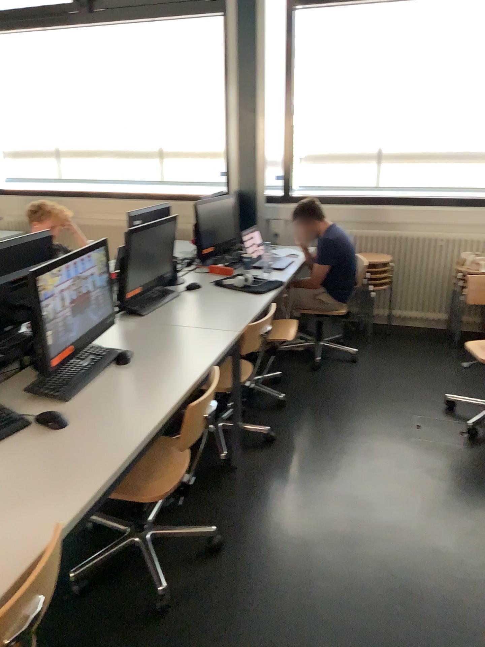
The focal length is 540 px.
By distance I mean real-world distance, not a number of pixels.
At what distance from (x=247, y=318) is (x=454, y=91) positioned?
2.93m

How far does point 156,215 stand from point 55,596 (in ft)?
5.87

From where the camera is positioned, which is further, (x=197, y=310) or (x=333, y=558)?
(x=197, y=310)

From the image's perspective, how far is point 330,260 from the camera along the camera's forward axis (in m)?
3.75

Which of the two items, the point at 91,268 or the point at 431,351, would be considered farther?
the point at 431,351

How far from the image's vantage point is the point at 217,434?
2.87 m

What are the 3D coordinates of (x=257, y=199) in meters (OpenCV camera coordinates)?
(0.14, -0.99, 4.57)

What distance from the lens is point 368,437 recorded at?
3014 mm

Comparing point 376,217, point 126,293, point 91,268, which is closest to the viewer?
point 91,268

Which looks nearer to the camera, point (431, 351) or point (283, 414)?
point (283, 414)

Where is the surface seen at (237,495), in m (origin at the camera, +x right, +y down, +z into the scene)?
(-0.02, 0.84, 2.52)

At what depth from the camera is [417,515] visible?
93.6 inches

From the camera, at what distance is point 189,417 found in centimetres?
290

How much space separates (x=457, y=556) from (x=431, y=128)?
3.44 metres

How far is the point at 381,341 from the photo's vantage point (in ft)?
14.7

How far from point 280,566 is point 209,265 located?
2.10 meters

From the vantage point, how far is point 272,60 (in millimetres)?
4355

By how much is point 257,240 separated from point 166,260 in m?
1.17

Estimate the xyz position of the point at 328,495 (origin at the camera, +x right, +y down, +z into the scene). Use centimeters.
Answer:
(41, 84, 252)

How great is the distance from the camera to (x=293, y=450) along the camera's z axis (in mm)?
2900

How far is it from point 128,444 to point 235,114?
340 centimetres

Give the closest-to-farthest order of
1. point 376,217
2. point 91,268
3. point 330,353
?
point 91,268 → point 330,353 → point 376,217

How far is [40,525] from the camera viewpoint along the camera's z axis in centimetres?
126
